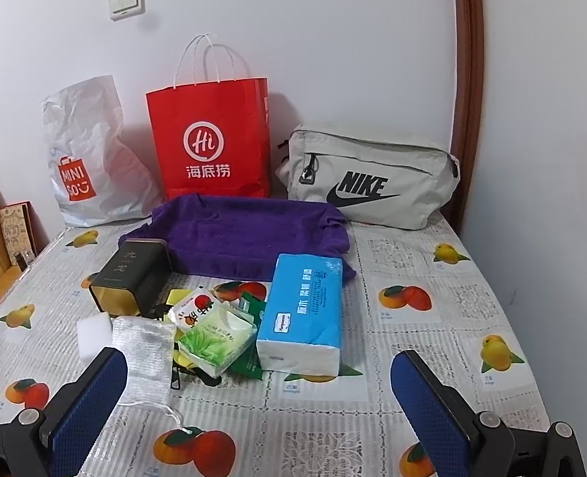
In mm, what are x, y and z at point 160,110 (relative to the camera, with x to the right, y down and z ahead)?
(-261, -267, 553)

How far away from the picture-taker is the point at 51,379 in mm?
280

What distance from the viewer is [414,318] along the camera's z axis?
401 millimetres

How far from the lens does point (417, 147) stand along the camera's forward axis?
0.575 m

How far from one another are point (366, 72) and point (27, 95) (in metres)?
0.921

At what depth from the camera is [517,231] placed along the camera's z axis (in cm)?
53.9

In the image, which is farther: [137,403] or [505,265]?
[505,265]

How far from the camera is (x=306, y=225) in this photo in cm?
57.7

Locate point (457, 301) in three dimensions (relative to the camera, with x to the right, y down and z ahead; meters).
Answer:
(0.257, 0.092, 0.428)

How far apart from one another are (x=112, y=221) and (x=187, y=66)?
1.303 feet

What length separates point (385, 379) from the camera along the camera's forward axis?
0.318 metres

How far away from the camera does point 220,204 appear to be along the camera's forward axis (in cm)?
63.9

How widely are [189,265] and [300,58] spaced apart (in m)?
0.512

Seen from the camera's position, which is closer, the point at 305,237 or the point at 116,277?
the point at 116,277

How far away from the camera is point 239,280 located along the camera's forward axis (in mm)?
468

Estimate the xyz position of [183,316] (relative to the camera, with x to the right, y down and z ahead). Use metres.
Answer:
(-0.127, 0.090, 0.336)

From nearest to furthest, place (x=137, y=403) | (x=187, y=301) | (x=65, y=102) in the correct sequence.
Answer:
(x=137, y=403) < (x=187, y=301) < (x=65, y=102)

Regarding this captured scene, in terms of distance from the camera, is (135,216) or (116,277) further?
(135,216)

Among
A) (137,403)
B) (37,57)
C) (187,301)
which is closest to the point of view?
(137,403)

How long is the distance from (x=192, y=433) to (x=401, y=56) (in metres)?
0.810

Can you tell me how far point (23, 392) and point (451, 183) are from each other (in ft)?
2.843

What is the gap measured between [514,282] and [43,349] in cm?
86.9

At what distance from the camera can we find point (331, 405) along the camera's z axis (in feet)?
0.957
